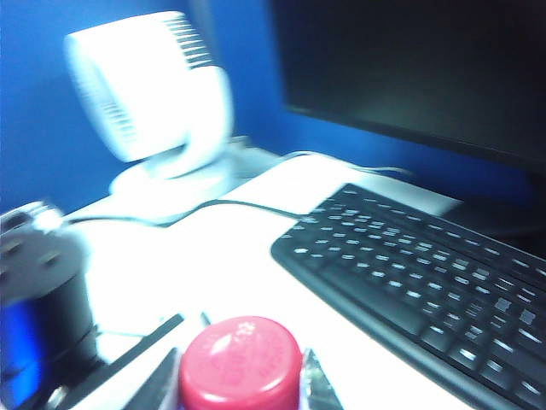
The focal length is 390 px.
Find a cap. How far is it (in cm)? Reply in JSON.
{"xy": [240, 364], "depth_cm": 8.9}
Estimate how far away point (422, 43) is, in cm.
31.0
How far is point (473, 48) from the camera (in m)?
0.28
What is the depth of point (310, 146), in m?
0.71
